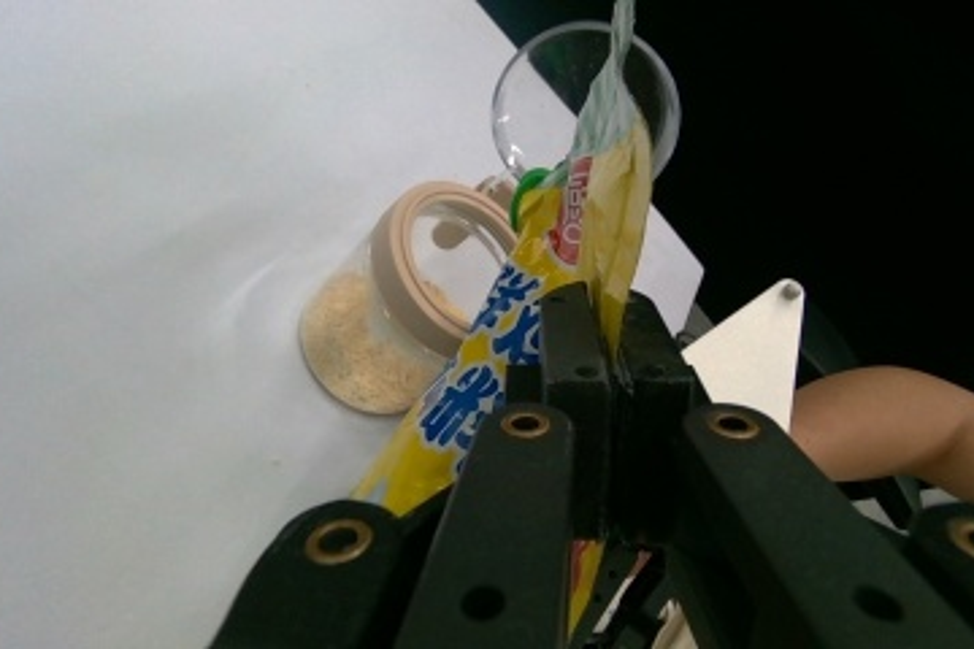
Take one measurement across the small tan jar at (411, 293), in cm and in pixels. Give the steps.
Physical size ~ 12.2 cm
Opposite edges: (328, 391), (491, 200)
Apparent size = sqrt((491 - 328)**2 + (391 - 200)**2) = 251 px
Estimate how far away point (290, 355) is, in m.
0.284
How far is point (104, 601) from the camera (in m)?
0.204
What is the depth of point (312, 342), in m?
0.288
